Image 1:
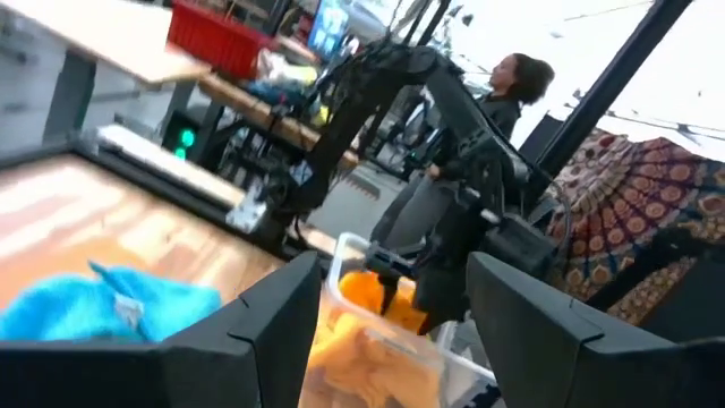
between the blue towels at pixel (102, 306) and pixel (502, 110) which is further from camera pixel (502, 110)
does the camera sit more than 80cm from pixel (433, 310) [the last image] nope
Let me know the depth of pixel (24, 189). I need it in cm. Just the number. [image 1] 50.3
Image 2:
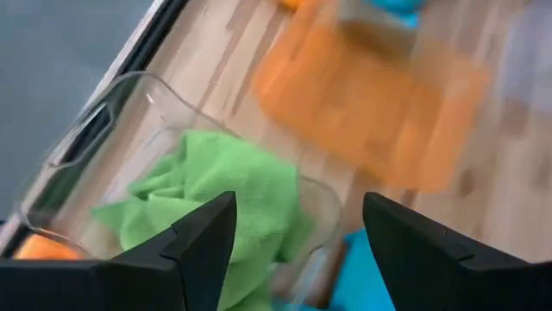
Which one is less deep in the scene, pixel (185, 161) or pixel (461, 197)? pixel (185, 161)
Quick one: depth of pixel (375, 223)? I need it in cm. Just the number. 9.5
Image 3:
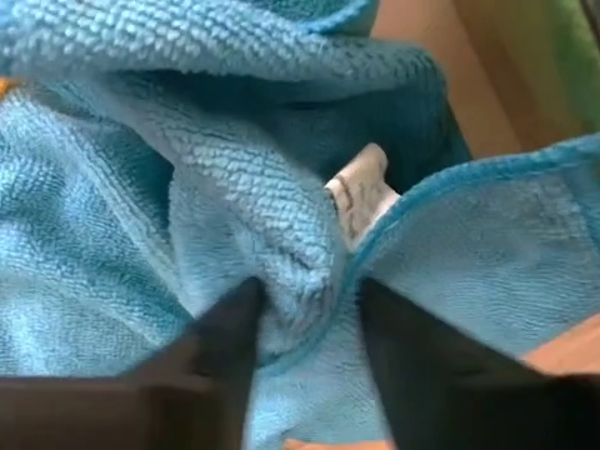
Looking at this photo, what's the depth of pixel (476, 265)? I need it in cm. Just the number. 11.5
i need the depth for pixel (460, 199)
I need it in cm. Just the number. 10.7
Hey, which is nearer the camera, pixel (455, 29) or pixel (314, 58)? pixel (314, 58)
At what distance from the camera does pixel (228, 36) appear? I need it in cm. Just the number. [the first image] 175.9
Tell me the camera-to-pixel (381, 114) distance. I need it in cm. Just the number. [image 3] 11.3
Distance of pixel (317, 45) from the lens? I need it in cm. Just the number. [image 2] 41.0
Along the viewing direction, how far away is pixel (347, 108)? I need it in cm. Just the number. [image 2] 39.0
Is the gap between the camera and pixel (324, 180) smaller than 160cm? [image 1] yep
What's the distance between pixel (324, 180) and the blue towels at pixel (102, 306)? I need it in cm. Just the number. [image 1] 41.5
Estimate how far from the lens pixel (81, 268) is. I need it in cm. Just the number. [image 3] 11.3
